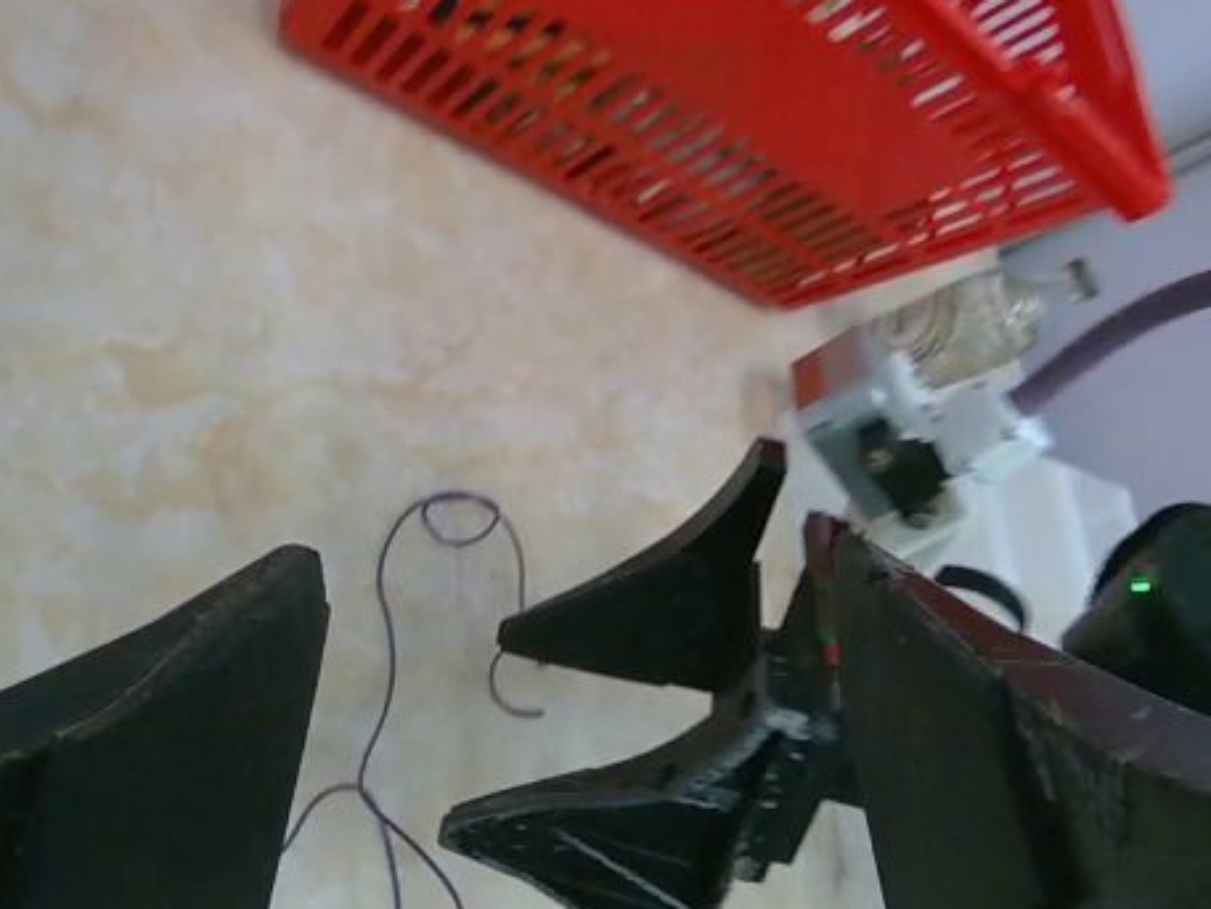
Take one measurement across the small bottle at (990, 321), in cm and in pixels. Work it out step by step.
Real span ≈ 6.3 cm
Opposite edges: (970, 275), (1009, 362)
Span in the image = √((1009 − 970)² + (362 − 275)²) = 95 px
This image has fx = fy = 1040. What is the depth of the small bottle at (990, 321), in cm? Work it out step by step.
Distance = focal length × real span ÷ span in the image = 1040 × 6.3 ÷ 95 = 69.0 cm
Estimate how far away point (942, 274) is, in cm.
91.1
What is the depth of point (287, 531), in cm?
40.8
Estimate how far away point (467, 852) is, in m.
0.296
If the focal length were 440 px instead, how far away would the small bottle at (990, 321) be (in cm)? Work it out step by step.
Distance = focal length × real span ÷ span in the image = 440 × 6.3 ÷ 95 = 29.2 cm
